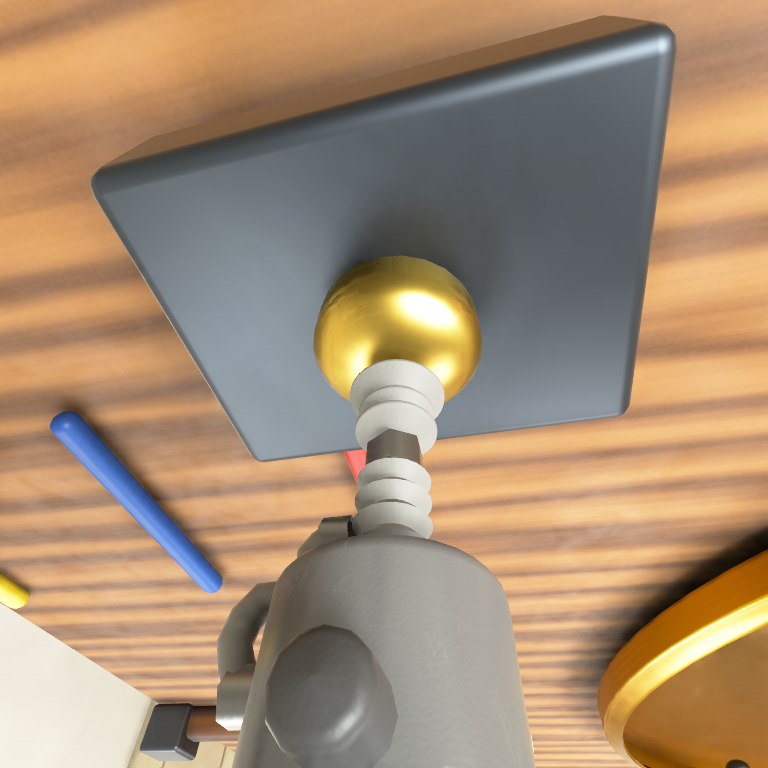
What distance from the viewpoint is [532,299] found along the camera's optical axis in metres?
0.141

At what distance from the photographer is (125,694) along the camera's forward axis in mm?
1699

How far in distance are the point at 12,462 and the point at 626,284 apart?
14.43 inches

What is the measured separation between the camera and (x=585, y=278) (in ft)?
0.447

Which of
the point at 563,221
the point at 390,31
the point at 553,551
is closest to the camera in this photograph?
the point at 563,221

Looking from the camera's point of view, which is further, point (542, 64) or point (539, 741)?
point (539, 741)

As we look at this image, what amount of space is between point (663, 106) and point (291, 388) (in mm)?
132

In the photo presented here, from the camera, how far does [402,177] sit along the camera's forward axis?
0.120m

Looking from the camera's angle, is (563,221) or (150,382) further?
(150,382)

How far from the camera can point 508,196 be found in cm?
12.2

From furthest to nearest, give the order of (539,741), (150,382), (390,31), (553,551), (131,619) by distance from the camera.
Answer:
(539,741) > (131,619) > (553,551) > (150,382) > (390,31)

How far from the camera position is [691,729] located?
1.807 ft

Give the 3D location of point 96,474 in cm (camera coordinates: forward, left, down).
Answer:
(28.8, 17.5, 5.5)

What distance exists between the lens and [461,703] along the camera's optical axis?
0.054 meters

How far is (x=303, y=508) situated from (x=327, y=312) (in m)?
0.233

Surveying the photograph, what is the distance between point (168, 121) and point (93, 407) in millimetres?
172

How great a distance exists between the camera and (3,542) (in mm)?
374

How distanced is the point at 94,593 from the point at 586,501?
425 mm

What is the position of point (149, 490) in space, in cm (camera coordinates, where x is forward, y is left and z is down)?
(32.3, 16.0, 7.3)

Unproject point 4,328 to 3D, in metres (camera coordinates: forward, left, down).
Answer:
(0.240, 0.193, -0.028)

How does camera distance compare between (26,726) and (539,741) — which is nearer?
(539,741)

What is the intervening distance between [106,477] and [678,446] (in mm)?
343

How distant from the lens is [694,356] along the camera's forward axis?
234 millimetres
